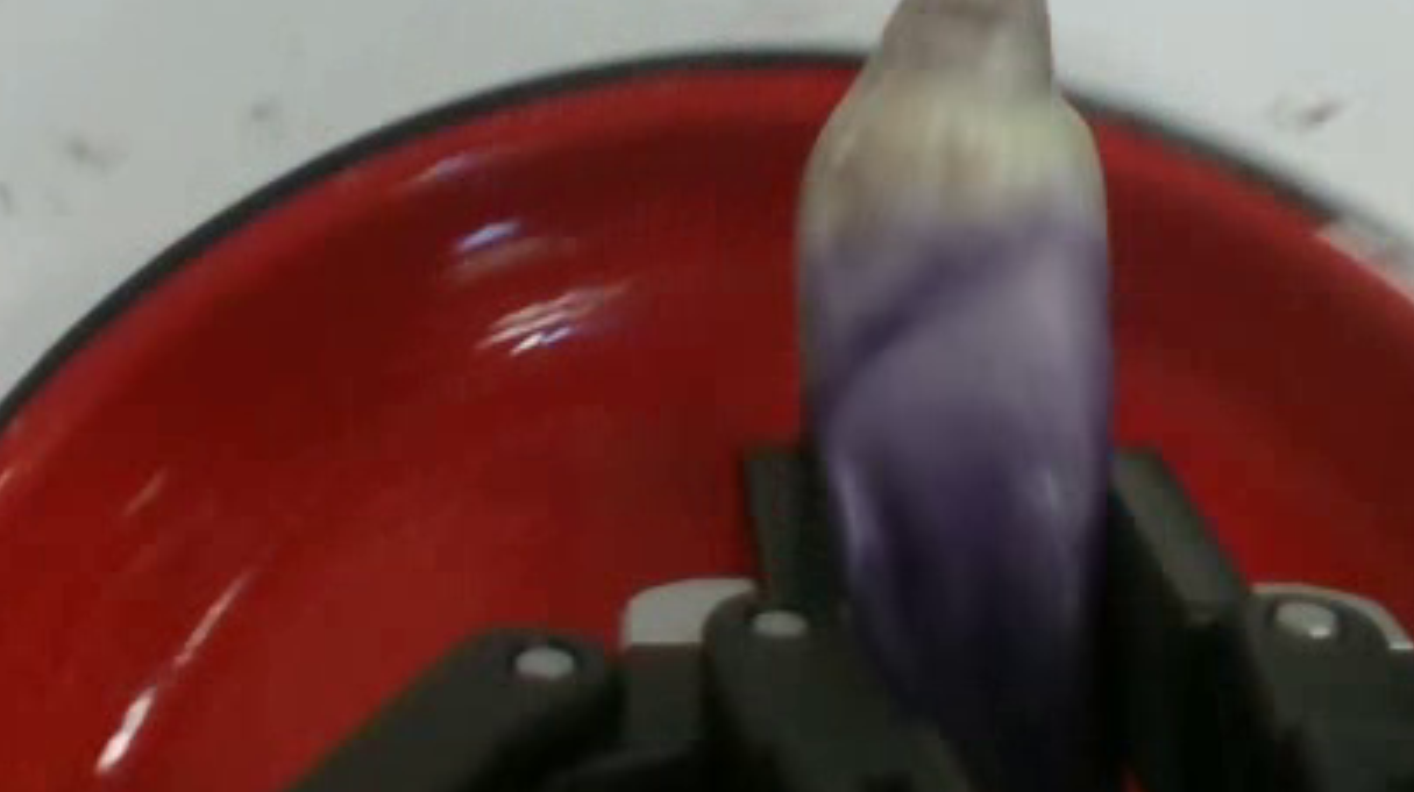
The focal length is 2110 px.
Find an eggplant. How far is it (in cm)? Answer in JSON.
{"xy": [947, 200], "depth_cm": 16.2}
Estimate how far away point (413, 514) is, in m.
0.271
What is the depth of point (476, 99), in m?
0.250
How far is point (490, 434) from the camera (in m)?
0.270
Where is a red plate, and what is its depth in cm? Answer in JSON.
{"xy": [438, 392], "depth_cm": 27.0}
